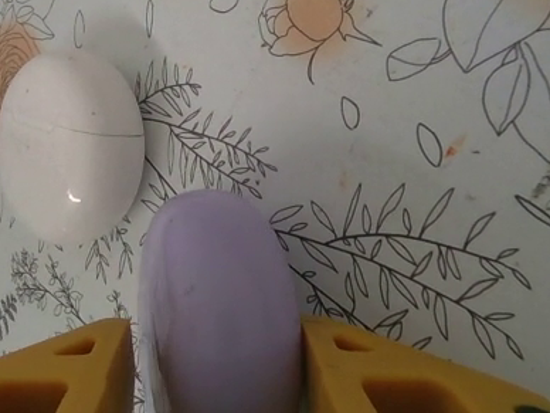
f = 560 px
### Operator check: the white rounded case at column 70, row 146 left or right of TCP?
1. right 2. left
2. left

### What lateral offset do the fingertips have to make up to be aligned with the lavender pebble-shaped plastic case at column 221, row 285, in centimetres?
right: 0.1cm

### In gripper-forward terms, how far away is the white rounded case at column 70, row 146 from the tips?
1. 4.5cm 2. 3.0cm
1. 4.5cm

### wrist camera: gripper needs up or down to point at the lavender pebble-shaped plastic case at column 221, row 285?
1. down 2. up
2. up

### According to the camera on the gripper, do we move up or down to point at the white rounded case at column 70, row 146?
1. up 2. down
1. up

